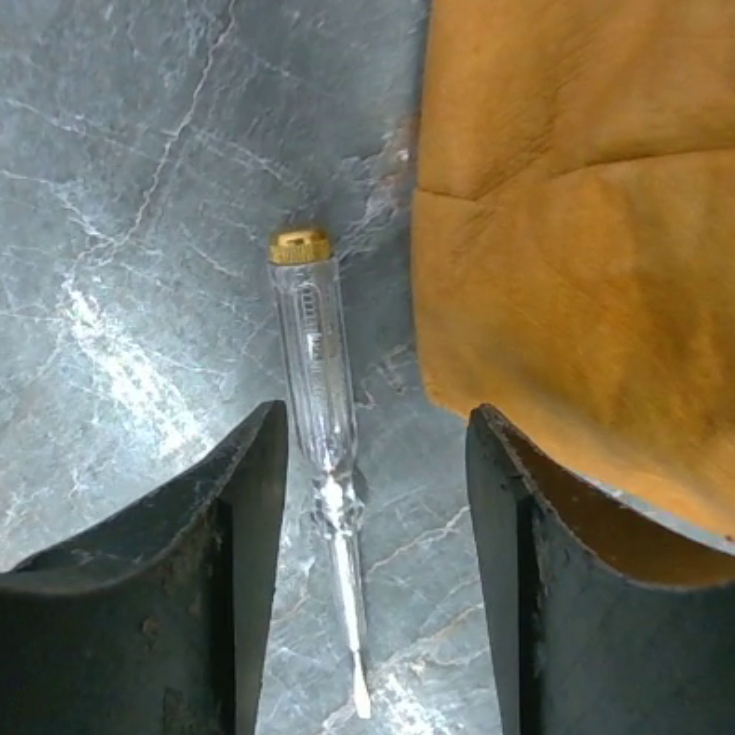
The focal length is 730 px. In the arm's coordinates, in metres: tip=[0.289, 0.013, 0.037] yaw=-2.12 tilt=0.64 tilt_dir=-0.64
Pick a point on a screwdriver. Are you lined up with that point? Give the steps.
Screwdriver: at (304, 268)
Spot straight below the gripper: (369, 383)
Gap right in the image ≈ -0.013 m
Gap up in the image ≈ 0.029 m
Image right, in the arm's axes = (cos(yaw), sin(yaw)) = (cos(-2.12), sin(-2.12)) = (-0.522, -0.853)
Image up, in the arm's axes = (-sin(yaw), cos(yaw)) = (0.853, -0.522)
Move = gap right × image right + gap up × image up = -0.013 × (-0.522, -0.853) + 0.029 × (0.853, -0.522) = (0.032, -0.004) m
New position = tip + move = (0.289, 0.013) + (0.032, -0.004) = (0.321, 0.009) m
Distance to move = √(0.032² + (-0.004)²) = 0.032 m
Lined up (within 0.02 m)? 0.032 ≥ 0.02, so no
